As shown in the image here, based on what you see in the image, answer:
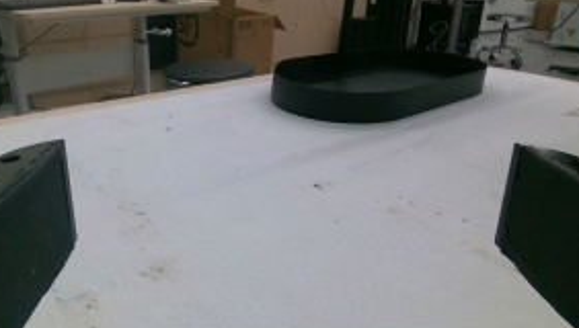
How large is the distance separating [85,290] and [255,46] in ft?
7.394

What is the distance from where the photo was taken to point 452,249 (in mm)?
244

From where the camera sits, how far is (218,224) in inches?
9.77

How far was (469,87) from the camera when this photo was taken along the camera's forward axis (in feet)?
1.670

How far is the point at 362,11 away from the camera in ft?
10.580

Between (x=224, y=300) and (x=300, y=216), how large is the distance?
0.082m

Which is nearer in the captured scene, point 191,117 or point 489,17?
point 191,117

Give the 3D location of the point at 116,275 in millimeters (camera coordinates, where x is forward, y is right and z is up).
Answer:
(202, -81, -52)

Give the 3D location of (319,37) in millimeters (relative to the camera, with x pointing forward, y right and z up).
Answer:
(3195, 206, 909)

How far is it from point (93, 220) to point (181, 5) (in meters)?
1.487

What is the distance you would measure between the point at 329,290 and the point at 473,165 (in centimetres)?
19.0

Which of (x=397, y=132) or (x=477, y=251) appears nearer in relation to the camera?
(x=477, y=251)

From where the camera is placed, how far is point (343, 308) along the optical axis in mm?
197

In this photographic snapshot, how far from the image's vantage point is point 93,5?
1.420 meters

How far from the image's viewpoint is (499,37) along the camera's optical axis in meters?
3.907

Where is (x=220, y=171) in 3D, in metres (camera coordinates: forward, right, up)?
(0.312, -0.049, -0.005)

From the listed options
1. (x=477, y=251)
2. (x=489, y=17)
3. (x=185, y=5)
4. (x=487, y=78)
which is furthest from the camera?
(x=489, y=17)

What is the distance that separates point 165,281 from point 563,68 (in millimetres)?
3878

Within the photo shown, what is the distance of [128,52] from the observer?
195.5cm

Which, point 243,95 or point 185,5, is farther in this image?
point 185,5

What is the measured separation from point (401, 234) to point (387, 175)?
2.95 inches

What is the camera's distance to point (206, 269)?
0.212 metres

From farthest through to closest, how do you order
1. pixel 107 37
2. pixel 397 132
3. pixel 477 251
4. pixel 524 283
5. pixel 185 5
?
pixel 107 37
pixel 185 5
pixel 397 132
pixel 477 251
pixel 524 283
